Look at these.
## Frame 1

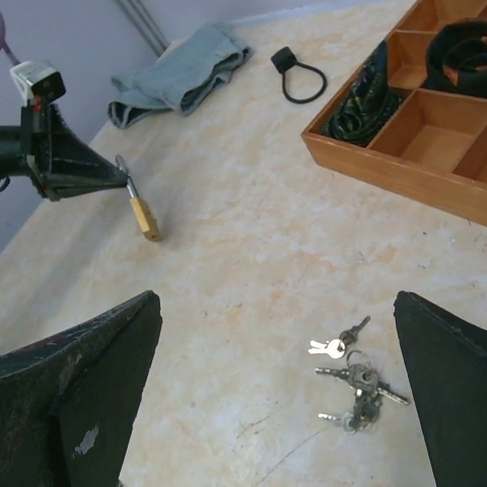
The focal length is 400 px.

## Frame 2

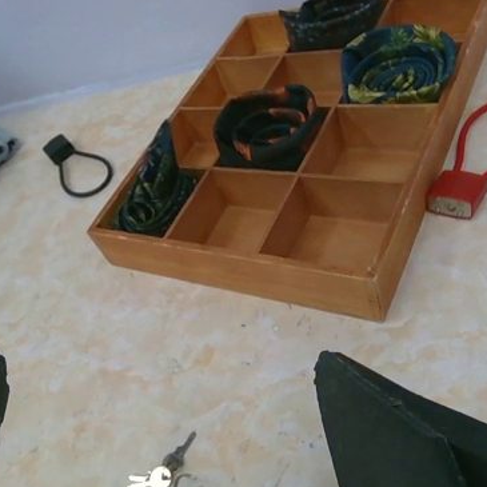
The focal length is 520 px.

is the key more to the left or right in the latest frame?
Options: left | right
left

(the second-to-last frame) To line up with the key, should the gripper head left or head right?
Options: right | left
right

